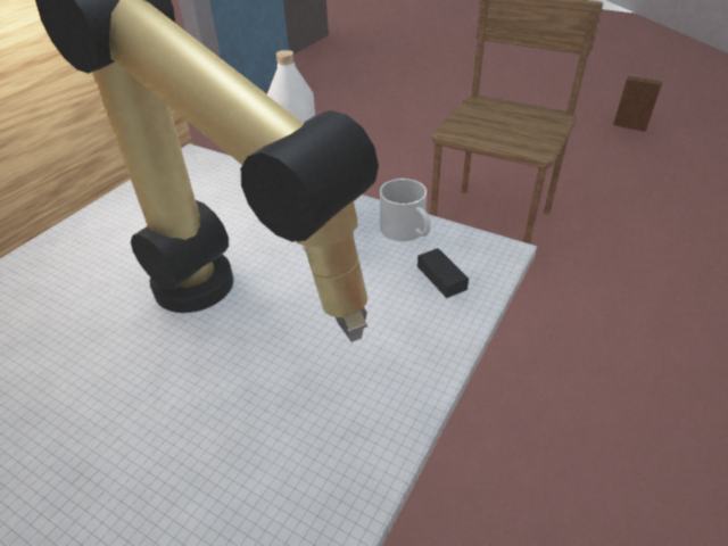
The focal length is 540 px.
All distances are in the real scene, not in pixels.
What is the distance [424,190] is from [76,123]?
0.715 metres

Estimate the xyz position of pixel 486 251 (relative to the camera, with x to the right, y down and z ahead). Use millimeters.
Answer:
(231, -40, 1022)

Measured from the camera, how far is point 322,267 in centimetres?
65.2

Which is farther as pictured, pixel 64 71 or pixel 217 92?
pixel 64 71

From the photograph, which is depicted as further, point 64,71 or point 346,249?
point 64,71

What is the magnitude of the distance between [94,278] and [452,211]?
1680mm

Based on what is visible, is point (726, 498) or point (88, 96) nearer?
point (88, 96)

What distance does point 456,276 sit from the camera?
92.8 cm

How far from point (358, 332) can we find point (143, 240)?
378 mm

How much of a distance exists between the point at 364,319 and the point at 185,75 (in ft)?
1.182

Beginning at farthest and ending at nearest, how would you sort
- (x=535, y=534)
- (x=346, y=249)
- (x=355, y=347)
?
(x=535, y=534) → (x=355, y=347) → (x=346, y=249)

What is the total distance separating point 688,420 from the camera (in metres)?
1.575

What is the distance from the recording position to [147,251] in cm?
86.2

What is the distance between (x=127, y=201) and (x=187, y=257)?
16.64 inches

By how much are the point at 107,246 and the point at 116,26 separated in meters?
0.550

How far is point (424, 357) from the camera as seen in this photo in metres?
0.835

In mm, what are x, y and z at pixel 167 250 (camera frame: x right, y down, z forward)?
(-303, -34, 837)

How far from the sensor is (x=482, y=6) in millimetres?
1971

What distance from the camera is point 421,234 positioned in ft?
3.372

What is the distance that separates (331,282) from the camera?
66.4 centimetres

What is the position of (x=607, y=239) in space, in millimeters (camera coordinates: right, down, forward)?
(997, -137, 2215)

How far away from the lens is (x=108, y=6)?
0.617 m

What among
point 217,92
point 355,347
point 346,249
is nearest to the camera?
point 217,92
